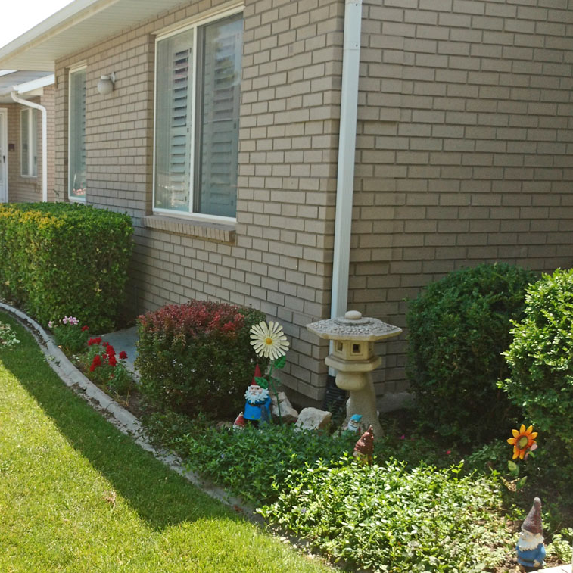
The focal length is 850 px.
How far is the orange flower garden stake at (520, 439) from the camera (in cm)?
396.3
